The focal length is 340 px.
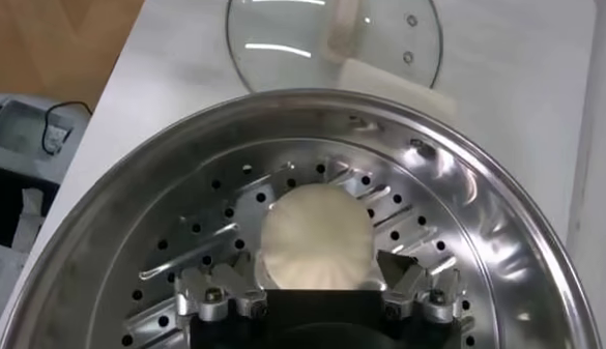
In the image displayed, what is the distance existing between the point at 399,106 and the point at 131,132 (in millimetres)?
321

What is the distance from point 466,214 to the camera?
0.238 m

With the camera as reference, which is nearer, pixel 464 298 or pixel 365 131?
pixel 365 131

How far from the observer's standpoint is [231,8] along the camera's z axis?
1.424 ft

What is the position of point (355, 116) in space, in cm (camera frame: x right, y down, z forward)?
(3.3, -3.6, 21.2)

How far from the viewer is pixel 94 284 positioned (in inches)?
8.09

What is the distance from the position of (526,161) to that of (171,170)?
44.2 cm

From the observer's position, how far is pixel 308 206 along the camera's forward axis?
0.212m

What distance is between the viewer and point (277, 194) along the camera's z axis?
249 millimetres

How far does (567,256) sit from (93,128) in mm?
450

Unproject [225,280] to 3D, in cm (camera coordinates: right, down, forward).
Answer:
(-3.8, 5.1, 16.3)

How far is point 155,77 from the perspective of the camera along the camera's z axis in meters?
0.409

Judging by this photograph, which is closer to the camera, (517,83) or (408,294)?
(408,294)

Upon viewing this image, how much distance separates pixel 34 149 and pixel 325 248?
1030 millimetres

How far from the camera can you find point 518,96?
0.460m

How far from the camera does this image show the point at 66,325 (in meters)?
0.184

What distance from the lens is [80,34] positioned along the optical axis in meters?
1.181

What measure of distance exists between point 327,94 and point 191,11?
0.324 meters

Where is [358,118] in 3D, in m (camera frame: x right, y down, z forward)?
(0.035, -0.035, 0.214)

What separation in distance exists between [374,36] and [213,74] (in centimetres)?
21.4

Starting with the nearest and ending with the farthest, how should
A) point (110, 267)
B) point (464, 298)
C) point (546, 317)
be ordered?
point (546, 317), point (110, 267), point (464, 298)

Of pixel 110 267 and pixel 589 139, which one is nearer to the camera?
pixel 110 267

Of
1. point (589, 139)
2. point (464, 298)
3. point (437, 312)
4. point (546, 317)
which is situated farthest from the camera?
point (589, 139)
